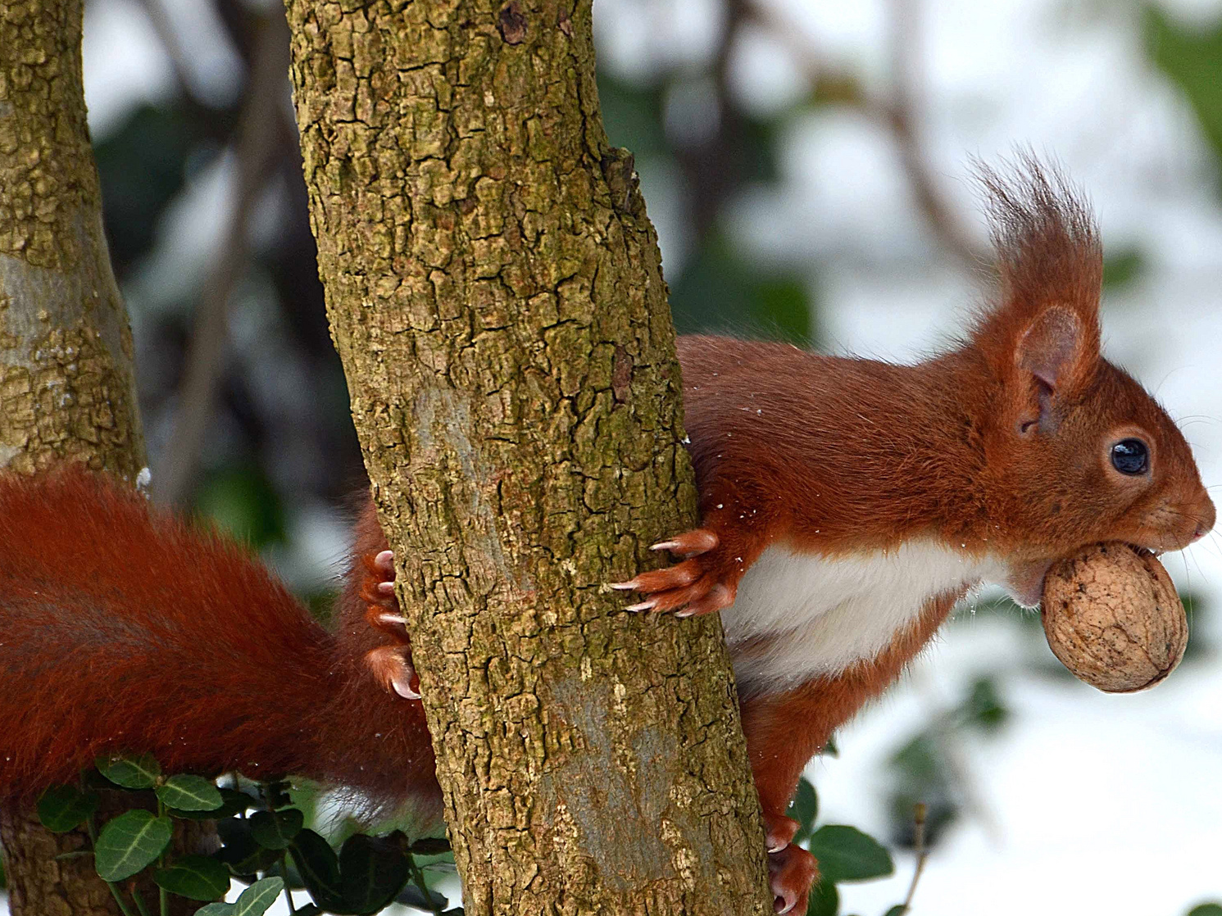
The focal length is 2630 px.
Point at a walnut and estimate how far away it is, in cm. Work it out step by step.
Location: (1114, 617)
Edge pixels: (1069, 555), (1160, 679)
Size in the image = √((1160 − 1069)² + (679 − 555)²) = 154 px
True size ≈ 3.7 cm
Depth = focal length × true size / size in the image = 2630 × 3.7 / 154 = 63.2 cm
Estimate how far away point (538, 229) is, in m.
0.511
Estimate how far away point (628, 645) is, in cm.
53.4
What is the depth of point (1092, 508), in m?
0.653
